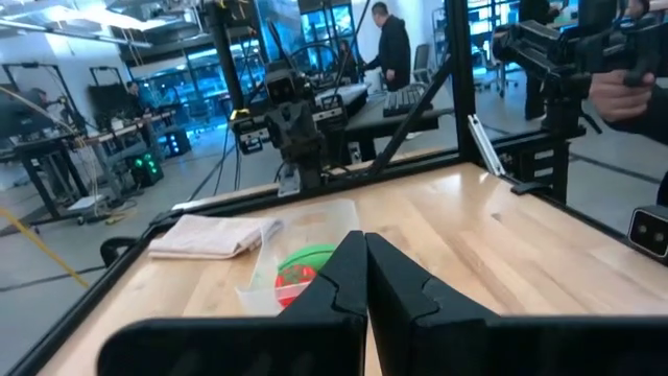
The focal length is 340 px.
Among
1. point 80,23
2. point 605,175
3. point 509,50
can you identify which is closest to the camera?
point 509,50

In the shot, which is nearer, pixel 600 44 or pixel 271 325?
pixel 271 325

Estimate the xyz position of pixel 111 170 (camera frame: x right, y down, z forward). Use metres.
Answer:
(-2.811, -0.259, 4.174)

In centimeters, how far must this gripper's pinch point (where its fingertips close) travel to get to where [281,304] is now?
25.3

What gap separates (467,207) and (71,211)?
179.44 inches

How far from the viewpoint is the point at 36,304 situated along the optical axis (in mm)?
2332

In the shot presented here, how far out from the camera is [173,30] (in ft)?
15.71

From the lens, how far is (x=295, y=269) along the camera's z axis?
1.350 ft

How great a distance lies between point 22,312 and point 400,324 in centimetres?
316.0

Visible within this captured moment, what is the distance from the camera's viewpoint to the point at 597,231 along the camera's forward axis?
1.439ft

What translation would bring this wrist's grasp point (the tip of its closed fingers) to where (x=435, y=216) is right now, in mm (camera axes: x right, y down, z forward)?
(157, 23, 460)

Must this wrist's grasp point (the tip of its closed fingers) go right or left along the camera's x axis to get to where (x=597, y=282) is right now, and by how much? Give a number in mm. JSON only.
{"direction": "right", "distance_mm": 269}

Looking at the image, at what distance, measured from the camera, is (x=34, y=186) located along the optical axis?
3644 mm

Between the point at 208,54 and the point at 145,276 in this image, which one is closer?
the point at 145,276

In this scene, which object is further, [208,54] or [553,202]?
[208,54]

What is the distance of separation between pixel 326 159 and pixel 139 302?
0.45m

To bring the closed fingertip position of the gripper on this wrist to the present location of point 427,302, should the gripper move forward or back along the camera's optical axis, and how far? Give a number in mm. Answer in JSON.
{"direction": "back", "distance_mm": 47}

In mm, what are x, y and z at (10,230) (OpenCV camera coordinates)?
(-3925, 466, 4032)

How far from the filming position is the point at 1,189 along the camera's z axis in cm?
377.7

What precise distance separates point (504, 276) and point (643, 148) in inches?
131.12

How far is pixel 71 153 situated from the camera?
3848mm

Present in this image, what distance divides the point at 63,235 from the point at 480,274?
14.557 ft

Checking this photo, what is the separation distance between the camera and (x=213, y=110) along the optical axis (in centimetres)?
486.5

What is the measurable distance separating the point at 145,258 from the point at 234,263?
0.22 m

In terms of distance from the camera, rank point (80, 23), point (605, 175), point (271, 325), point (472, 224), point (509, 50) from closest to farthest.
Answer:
point (271, 325) < point (472, 224) < point (509, 50) < point (605, 175) < point (80, 23)

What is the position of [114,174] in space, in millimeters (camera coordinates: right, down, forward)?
(-2783, -208, 4192)

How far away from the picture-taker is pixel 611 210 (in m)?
2.05
